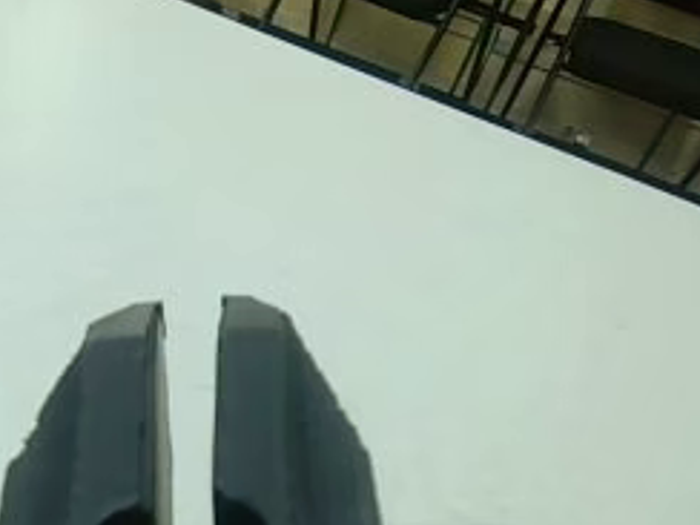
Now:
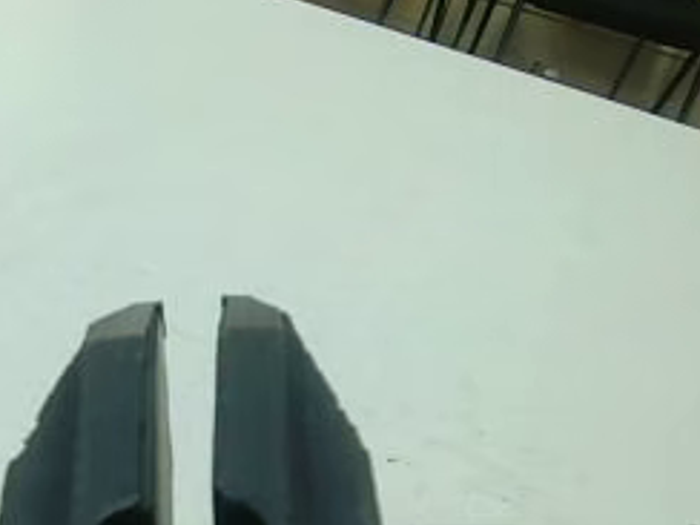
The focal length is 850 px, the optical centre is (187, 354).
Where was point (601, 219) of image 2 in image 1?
[627, 303]
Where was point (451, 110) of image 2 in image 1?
[486, 185]
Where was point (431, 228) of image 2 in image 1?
[462, 302]
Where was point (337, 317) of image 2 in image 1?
[367, 385]
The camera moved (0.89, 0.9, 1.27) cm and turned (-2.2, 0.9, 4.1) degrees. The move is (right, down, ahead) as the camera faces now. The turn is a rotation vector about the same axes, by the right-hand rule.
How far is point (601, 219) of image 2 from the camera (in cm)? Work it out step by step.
In image 1: (627, 303)
Lens distortion: small
Corrected for the turn = (627, 303) rotated by (2.2, -0.9, -4.1) degrees = (606, 240)
Parallax in y = 240 − 219 = 21 px
Pixels from centre = 240 − 354 = -114 px
Depth = (focal length × move down − pixels from centre × move ahead) ÷ parallax = (850 × 0.9 − (-114) × 1.27) ÷ 21 = (765 − (-144.78)) ÷ 21 = 909.78 ÷ 21 = 43.3 cm
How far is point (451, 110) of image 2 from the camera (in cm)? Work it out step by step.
In image 1: (486, 185)
Lens distortion: small
Corrected for the turn = (486, 185) rotated by (2.2, -0.9, -4.1) degrees = (460, 131)
Parallax in y = 131 − 110 = 21 px
Pixels from centre = 131 − 354 = -223 px
Depth = (focal length × move down − pixels from centre × move ahead) ÷ parallax = (850 × 0.9 − (-223) × 1.27) ÷ 21 = (765 − (-283.21)) ÷ 21 = 1048.21 ÷ 21 = 49.9 cm
